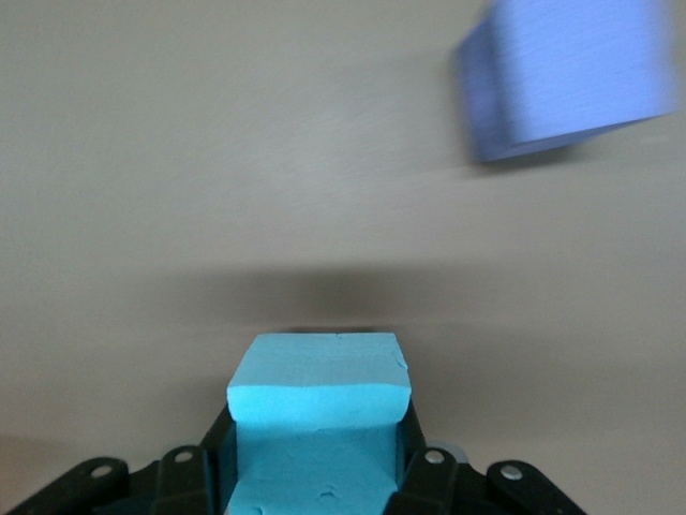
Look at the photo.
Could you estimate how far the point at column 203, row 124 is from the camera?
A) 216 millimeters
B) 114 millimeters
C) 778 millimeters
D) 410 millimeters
A) 216 millimeters

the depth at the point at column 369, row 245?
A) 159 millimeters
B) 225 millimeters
B) 225 millimeters

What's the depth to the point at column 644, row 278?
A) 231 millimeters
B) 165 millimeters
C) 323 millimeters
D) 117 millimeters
A) 231 millimeters

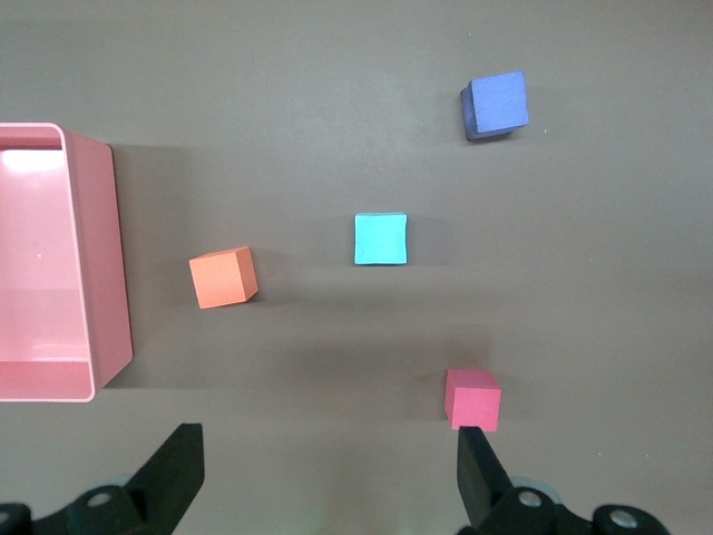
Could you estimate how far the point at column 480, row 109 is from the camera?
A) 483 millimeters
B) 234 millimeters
A) 483 millimeters

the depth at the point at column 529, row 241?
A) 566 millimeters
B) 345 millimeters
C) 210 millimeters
A) 566 millimeters

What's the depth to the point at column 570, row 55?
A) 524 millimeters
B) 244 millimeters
A) 524 millimeters

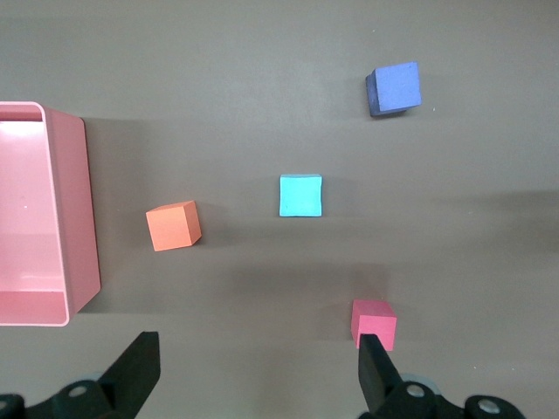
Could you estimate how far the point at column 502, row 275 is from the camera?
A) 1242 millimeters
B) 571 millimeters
B) 571 millimeters

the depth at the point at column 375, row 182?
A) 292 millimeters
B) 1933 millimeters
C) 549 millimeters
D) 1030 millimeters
C) 549 millimeters

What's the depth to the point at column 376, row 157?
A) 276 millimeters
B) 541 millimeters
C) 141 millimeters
B) 541 millimeters

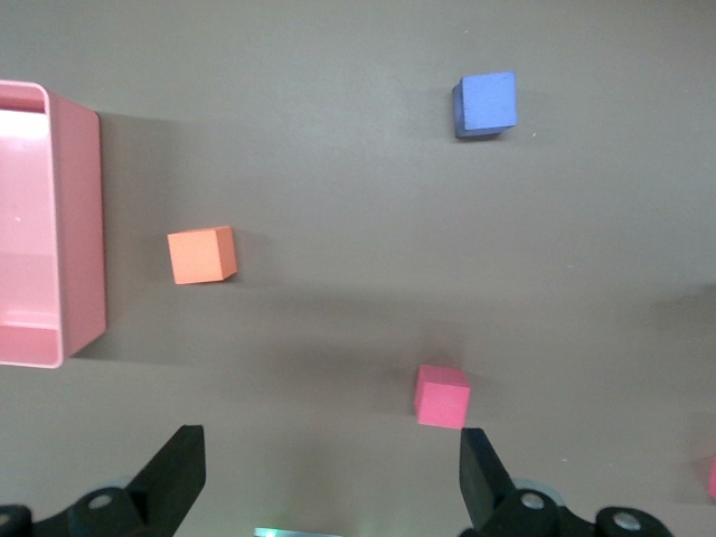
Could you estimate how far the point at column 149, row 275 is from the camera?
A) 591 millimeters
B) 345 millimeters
A) 591 millimeters

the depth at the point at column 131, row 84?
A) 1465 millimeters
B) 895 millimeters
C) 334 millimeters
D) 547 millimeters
D) 547 millimeters

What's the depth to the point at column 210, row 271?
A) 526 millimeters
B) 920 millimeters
A) 526 millimeters

